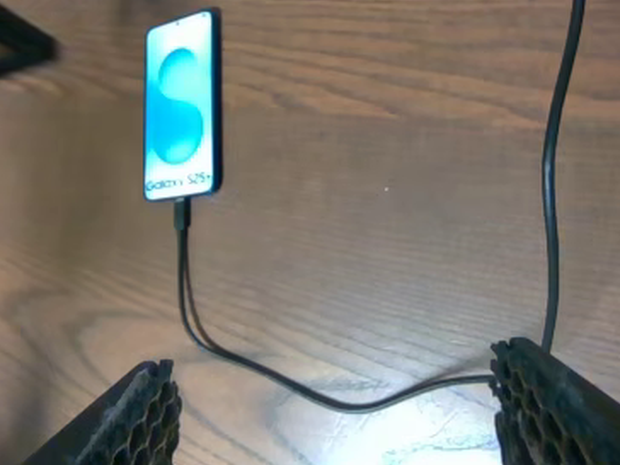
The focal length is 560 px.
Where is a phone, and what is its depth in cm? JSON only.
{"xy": [181, 41], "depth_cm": 47.1}
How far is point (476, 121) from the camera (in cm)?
36.1
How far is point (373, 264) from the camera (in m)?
0.38
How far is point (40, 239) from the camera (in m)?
0.53
